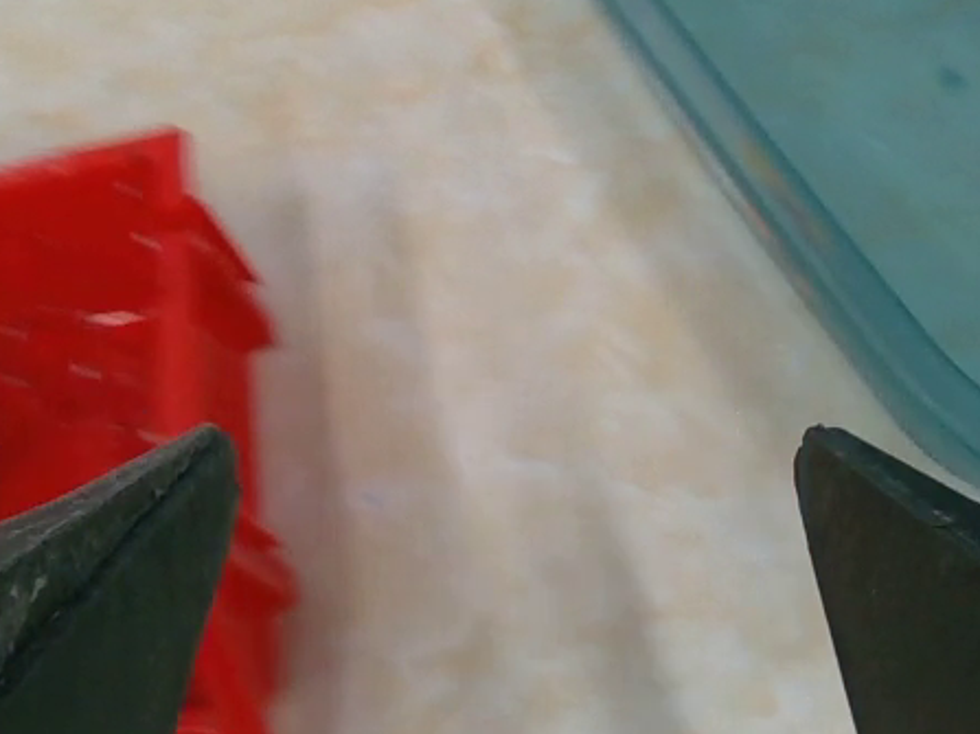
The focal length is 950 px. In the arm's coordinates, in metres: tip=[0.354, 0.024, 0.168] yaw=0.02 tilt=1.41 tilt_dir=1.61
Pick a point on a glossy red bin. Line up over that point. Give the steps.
Glossy red bin: at (20, 329)
Going straight down, the gripper lands at: (593, 644)
Offset right in the picture ~ -0.192 m
Offset up in the picture ~ 0.103 m
Picture right, in the arm's axes = (cos(yaw), sin(yaw)) = (cos(0.02), sin(0.02)) = (1.000, 0.020)
Picture up, in the arm's axes = (-sin(yaw), cos(yaw)) = (-0.020, 1.000)
Move = offset right * picture right + offset up * picture up = -0.192 * (1.000, 0.020) + 0.103 * (-0.020, 1.000) = (-0.194, 0.099) m
Goal = tip + move = (0.354, 0.024) + (-0.194, 0.099) = (0.160, 0.123) m
Length of the move = sqrt((-0.194)**2 + 0.099**2) = 0.218 m
Lined up before the move (within 0.02 m)? 0.218 >= 0.02, so no
